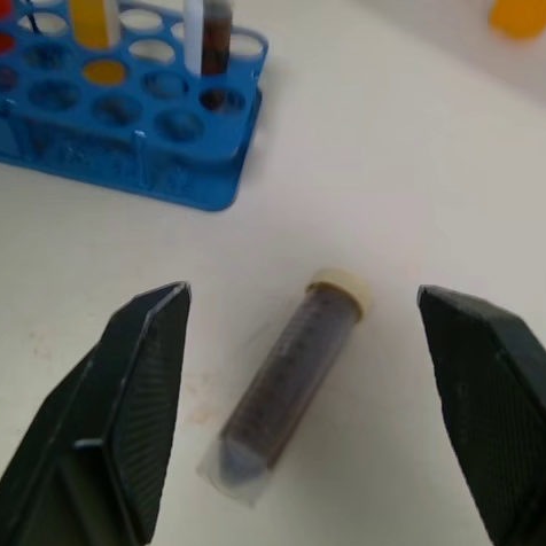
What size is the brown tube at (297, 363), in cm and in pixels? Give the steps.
Actual size ≈ 12.4 cm
Opposite edges: (223, 490), (350, 274)
Size in the image = √((350 − 223)² + (490 − 274)²) = 251 px
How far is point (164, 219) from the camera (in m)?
0.27
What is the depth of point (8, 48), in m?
0.27
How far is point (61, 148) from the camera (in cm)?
26.5
